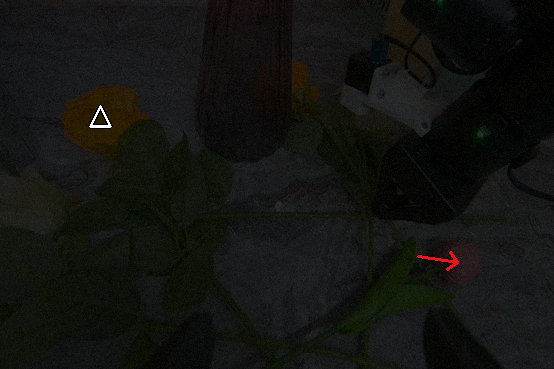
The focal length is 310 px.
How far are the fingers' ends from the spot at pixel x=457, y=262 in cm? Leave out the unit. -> 23.4
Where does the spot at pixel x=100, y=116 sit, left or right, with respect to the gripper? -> left
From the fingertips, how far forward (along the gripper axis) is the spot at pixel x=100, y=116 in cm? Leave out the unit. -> 18.8
